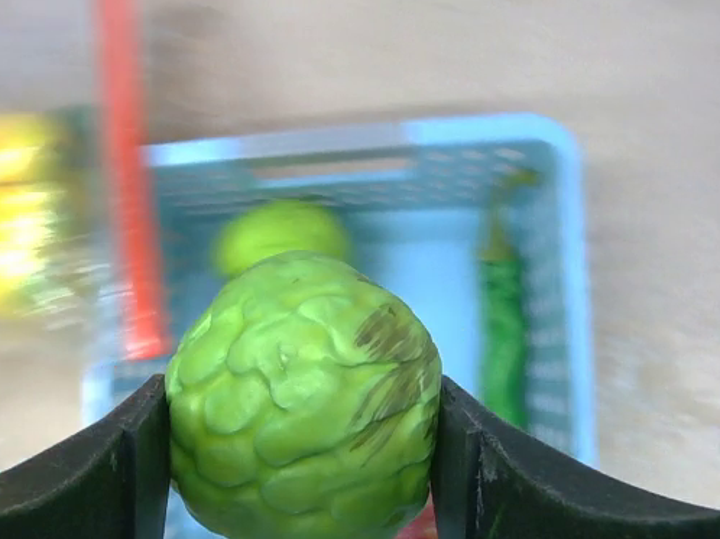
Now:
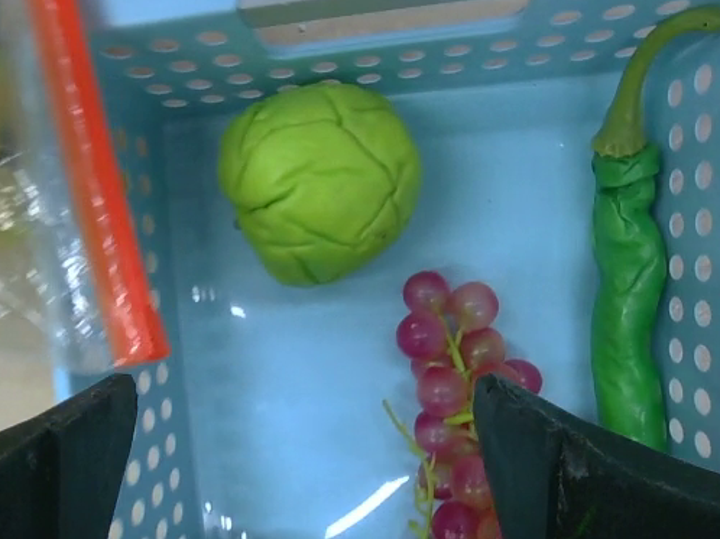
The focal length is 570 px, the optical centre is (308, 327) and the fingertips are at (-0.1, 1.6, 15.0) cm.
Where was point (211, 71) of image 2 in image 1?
[217, 193]
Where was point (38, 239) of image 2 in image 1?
[102, 281]
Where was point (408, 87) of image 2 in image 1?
[351, 209]
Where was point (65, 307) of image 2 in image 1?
[113, 320]
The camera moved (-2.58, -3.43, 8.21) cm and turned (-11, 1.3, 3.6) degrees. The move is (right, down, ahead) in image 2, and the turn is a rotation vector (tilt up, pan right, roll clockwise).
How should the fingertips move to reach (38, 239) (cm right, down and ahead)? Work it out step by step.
In image 1: (102, 281)
Lens distortion: small
Without the rotation = (102, 281) rotated by (11, -1.3, -3.6) degrees = (74, 181)
Parallax in y = 181 − 239 = -58 px
Pixels from centre = 181 − 327 = -146 px
Depth = (focal length × move down − pixels from centre × move ahead) ÷ parallax = (570 × (-3.43) − (-146) × 8.21) ÷ (-58) = (-1955.1 − (-1198.66)) ÷ (-58) = -756.44 ÷ (-58) = 13.0 cm
Right of the camera = (x − centre x) × depth ÷ focal length = (38 − 308) × 13.0 ÷ 570 = -6.2 cm
Down from the camera = (y − centre y) × depth ÷ focal length = (239 − 327) × 13.0 ÷ 570 = -2.0 cm
From the fingertips = (right, down, depth) − fingertips = (-6.2, -2.0, 13.0) − (-0.1, 1.6, 15.0) = (-6.1, -3.6, -2.0) cm
Would the fingertips close on that exact spot? no
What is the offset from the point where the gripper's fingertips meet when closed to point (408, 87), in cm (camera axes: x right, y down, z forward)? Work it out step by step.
In image 1: (351, 209)
Lens distortion: small
Without the rotation = (351, 209) rotated by (11, -1.3, -3.6) degrees = (329, 87)
Parallax in x = 329 − 408 = -79 px
Pixels from centre = 329 − 308 = 21 px
Depth = (focal length × move right − pixels from centre × move ahead) ÷ parallax = (570 × (-2.58) − 21 × 8.21) ÷ (-79) = (-1470.6 − 172.41) ÷ (-79) = -1643.01 ÷ (-79) = 20.8 cm
Right of the camera = (x − centre x) × depth ÷ focal length = (408 − 308) × 20.8 ÷ 570 = 3.6 cm
Down from the camera = (y − centre y) × depth ÷ focal length = (87 − 327) × 20.8 ÷ 570 = -8.8 cm
From the fingertips = (right, down, depth) − fingertips = (3.6, -8.8, 20.8) − (-0.1, 1.6, 15.0) = (3.7, -10.4, 5.8) cm
Would the fingertips close on that exact spot? no
